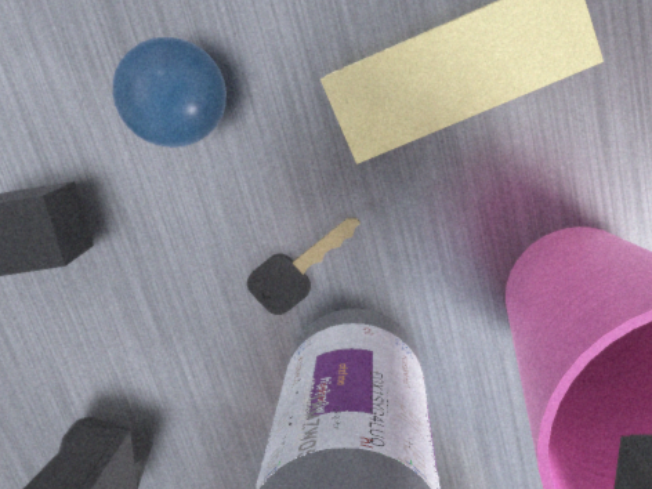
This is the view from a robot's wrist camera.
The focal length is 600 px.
sensor-to-key seen at (292,274) distance = 262 mm
sensor-to-block seen at (464,66) distance = 201 mm
sensor-to-ball seen at (169,91) distance = 205 mm
